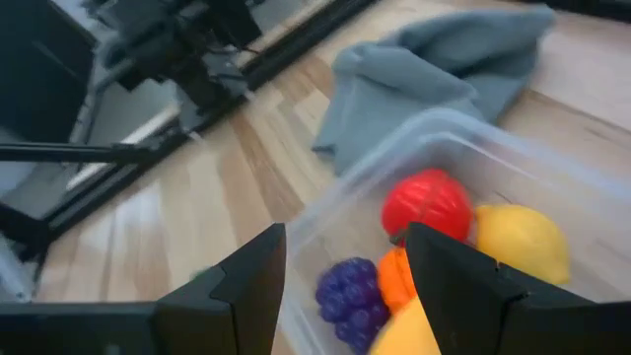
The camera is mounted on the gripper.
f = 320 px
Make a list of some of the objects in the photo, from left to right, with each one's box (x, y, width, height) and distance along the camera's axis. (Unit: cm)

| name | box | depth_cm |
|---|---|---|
| clear plastic bin | [280, 109, 351, 246] | 22.8 |
| gray cloth | [313, 6, 240, 169] | 28.2 |
| purple grape bunch | [316, 257, 73, 97] | 19.2 |
| yellow toy lemon | [370, 297, 71, 58] | 14.8 |
| orange toy carrot | [378, 248, 38, 67] | 17.6 |
| red toy fruit | [382, 169, 90, 77] | 19.9 |
| yellow toy lemon | [475, 204, 95, 81] | 17.2 |

